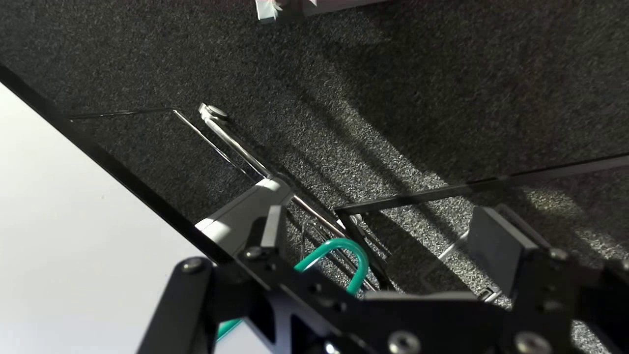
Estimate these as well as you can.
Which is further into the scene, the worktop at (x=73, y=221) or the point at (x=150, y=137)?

The point at (x=150, y=137) is deeper.

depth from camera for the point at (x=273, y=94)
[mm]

Roughly 1020 mm from the viewpoint.

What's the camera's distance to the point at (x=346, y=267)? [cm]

It's 109.4 cm away.

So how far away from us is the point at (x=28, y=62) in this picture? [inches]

Close to 44.6 in.

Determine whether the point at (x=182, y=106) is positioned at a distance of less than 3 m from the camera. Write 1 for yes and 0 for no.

1

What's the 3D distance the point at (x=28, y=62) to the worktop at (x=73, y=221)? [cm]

They're about 114.9 cm apart.

